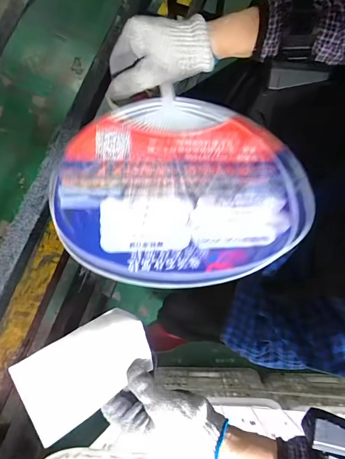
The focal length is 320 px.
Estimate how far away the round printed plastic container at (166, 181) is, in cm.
30.9
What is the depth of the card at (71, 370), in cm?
34.6
